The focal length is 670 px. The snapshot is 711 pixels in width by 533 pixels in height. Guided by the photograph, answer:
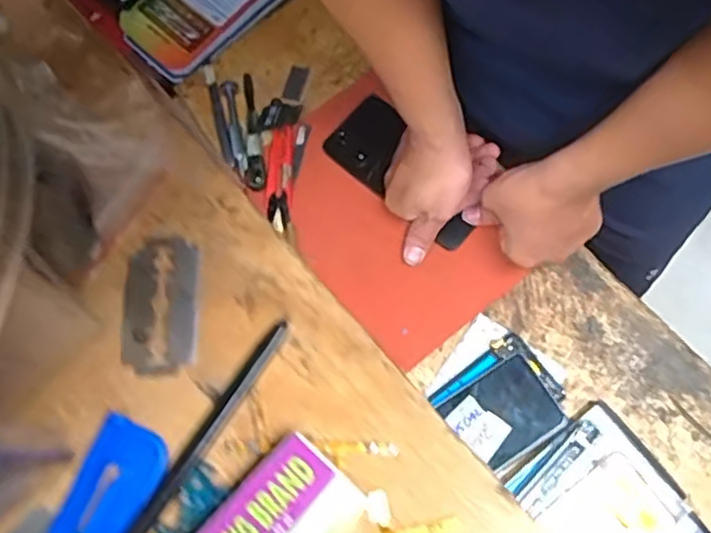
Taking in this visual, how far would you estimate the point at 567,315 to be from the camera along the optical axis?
592mm

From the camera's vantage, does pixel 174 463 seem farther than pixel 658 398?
No

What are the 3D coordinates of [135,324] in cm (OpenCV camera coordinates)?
(-6.5, 1.8, 20.9)

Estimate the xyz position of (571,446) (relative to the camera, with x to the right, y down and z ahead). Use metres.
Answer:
(0.178, 0.149, 0.541)

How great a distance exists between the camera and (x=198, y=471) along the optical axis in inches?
7.59

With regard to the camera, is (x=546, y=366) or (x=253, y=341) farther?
(x=546, y=366)

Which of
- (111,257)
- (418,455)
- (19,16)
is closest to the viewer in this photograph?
(418,455)

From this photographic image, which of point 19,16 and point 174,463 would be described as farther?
point 19,16

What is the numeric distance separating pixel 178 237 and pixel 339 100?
0.473 metres

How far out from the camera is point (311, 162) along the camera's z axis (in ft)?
2.105

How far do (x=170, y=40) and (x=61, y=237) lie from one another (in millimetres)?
563

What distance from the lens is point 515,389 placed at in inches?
22.08

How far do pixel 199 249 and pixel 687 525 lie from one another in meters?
0.484

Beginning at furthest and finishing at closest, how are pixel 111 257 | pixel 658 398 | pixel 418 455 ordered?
pixel 658 398 > pixel 111 257 > pixel 418 455

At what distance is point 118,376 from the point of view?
0.205 m

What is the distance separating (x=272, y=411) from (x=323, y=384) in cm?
1.6

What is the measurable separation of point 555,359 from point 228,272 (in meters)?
0.434

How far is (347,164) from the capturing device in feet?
2.098

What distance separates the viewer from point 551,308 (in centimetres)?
59.6

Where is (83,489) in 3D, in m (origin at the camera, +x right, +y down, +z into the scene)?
(-0.073, 0.061, 0.192)

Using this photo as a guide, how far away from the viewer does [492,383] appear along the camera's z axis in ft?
1.842

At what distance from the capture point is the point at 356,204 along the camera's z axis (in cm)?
62.5

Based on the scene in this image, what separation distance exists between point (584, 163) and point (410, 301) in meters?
0.209
